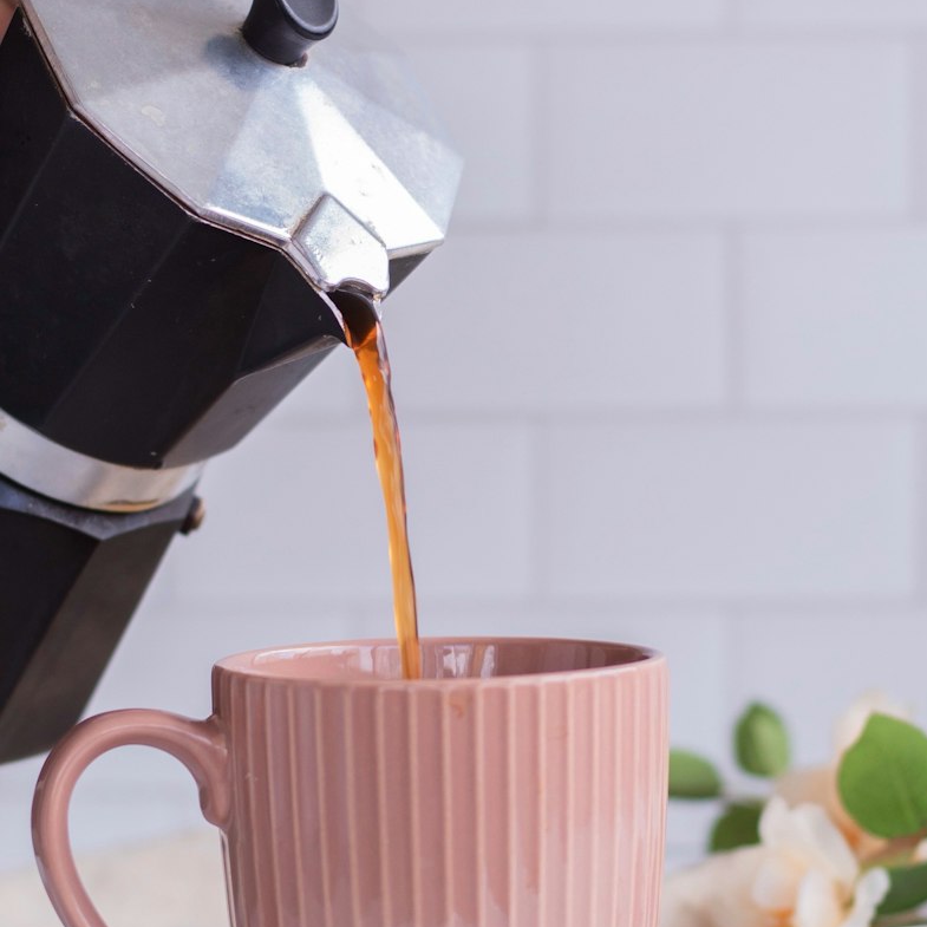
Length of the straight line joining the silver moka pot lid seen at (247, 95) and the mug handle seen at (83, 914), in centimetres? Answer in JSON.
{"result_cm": 16.4}

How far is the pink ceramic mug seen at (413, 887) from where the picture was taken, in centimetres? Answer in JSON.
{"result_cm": 48.0}

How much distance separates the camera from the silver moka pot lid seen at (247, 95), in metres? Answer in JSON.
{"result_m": 0.508}

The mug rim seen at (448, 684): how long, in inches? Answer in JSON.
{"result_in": 3.5}

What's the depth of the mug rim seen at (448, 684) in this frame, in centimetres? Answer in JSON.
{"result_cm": 47.8}

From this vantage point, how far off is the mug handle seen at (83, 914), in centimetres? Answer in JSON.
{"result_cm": 49.7}

